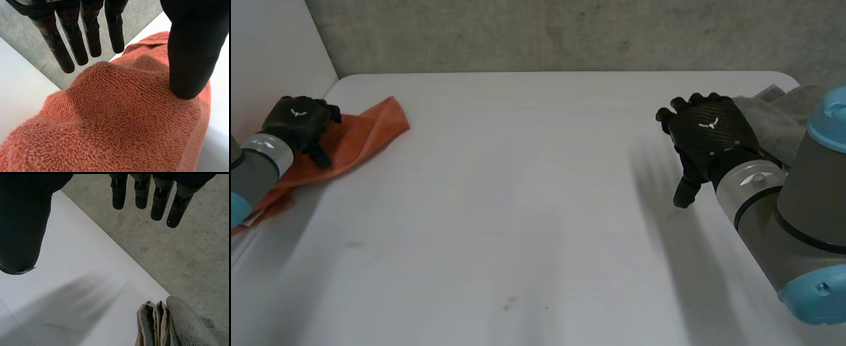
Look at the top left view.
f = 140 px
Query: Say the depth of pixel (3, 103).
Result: 10.3 in.
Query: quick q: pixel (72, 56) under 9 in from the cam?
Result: No.
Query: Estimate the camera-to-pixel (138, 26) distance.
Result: 20.2 in.
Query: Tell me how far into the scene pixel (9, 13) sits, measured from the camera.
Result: 15.7 in.
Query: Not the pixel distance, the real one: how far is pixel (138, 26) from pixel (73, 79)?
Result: 12.0 in.
